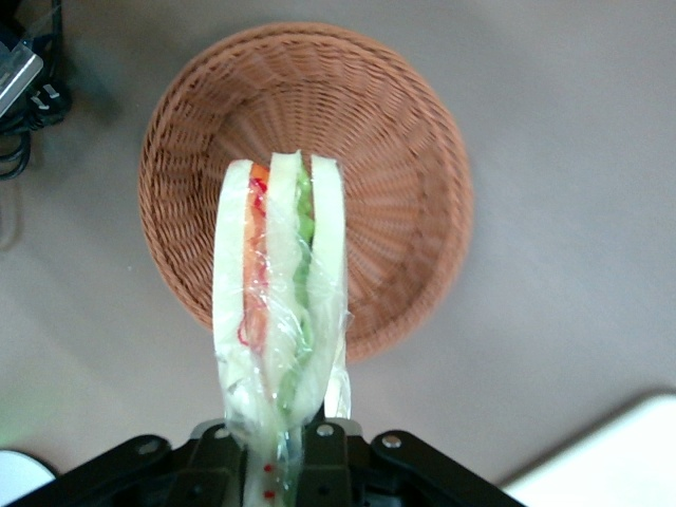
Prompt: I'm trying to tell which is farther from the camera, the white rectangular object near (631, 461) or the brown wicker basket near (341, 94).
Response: The white rectangular object

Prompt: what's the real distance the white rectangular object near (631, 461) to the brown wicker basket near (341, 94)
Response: Around 46.4 centimeters

